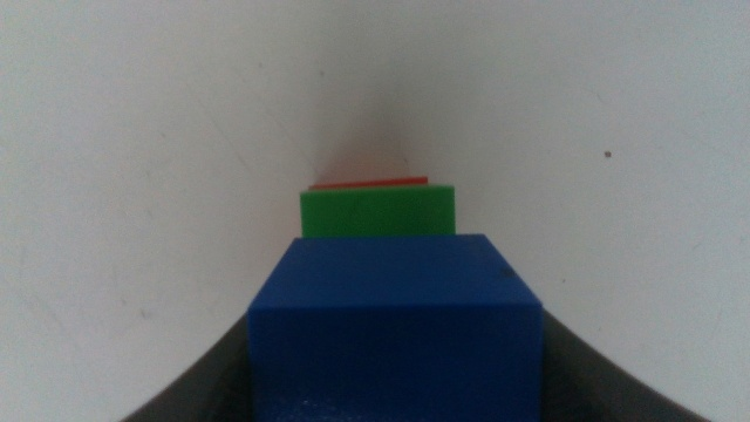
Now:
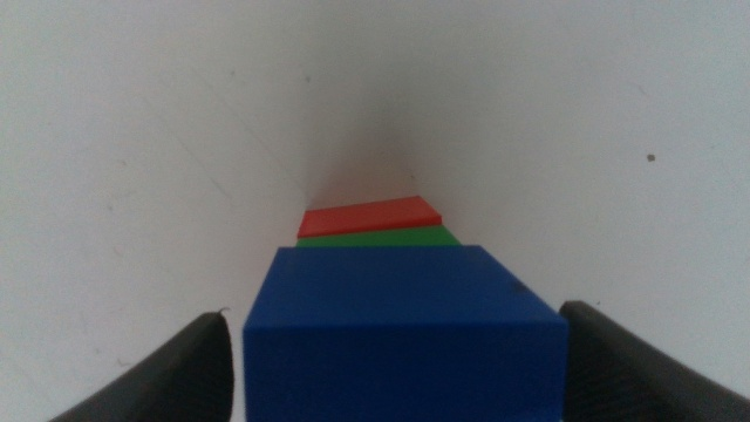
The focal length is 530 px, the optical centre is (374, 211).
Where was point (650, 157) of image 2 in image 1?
[607, 154]
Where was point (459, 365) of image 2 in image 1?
moved
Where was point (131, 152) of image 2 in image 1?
[170, 127]
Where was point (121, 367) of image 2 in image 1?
[143, 316]
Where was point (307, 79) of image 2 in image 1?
[321, 73]
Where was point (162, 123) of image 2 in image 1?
[198, 104]
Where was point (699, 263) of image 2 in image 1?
[650, 248]
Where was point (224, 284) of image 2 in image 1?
[240, 245]
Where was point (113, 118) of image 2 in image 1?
[157, 98]
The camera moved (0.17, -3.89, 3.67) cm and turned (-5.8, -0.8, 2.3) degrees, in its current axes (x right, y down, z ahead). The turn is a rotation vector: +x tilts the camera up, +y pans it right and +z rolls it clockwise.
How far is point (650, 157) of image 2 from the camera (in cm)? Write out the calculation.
Match in image 1: (607, 154)
Lens distortion: small
Corrected for the turn = (607, 154) rotated by (5.8, 0.8, -2.3) degrees = (616, 89)
Disparity in y = 89 - 157 = -68 px
Pixels from centre = 89 - 211 = -122 px
Depth = (focal length * move down - pixels from centre * move ahead) / disparity = (530 * (-3.89) - (-122) * 3.67) / (-68) = (-2061.7 - (-447.74)) / (-68) = -1613.96 / (-68) = 23.7 cm
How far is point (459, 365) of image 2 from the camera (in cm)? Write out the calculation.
Match in image 1: it moved, so can't triangulate
Estimated depth ~ 9.9 cm
